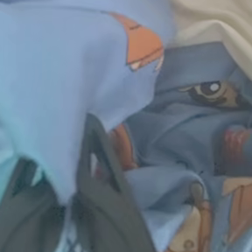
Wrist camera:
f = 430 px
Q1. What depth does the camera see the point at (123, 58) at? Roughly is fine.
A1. 13 cm

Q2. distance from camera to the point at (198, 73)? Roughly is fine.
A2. 17 cm

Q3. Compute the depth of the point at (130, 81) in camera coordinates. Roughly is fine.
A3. 13 cm

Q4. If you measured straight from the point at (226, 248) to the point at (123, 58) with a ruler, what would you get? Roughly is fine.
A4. 6 cm

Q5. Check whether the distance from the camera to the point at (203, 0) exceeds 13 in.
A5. no

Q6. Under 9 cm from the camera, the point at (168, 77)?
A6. no

